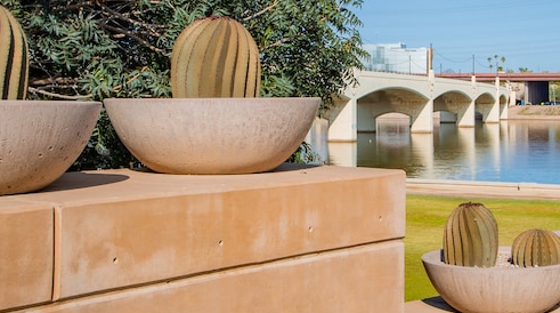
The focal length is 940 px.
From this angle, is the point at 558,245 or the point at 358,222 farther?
the point at 558,245

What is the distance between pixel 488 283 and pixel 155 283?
359 centimetres

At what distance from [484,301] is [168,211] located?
3.68 meters

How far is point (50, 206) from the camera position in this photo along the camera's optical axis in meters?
3.87

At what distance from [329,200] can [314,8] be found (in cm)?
667

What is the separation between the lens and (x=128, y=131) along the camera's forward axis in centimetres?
539

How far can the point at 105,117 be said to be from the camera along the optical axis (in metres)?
9.58

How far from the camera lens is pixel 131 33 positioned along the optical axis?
10.3 metres

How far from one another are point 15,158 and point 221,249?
100 cm

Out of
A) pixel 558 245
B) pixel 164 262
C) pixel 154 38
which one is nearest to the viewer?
pixel 164 262

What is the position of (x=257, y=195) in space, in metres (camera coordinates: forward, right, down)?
(4.60, -0.11, 0.19)

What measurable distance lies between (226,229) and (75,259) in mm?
791

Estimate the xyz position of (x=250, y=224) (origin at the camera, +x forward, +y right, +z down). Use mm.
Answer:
(4559, -141, 328)

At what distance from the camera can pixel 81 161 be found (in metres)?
9.73

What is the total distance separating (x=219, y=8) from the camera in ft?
35.0

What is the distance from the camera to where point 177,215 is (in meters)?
4.26

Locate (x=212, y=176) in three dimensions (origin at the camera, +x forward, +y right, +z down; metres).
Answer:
(5.22, -0.37, 0.11)

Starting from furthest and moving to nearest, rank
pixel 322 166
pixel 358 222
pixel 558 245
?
pixel 558 245 → pixel 322 166 → pixel 358 222

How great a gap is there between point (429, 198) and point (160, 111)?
23418mm

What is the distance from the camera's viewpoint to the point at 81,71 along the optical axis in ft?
32.2

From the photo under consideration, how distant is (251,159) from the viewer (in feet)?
17.4

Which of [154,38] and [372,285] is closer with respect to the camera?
[372,285]
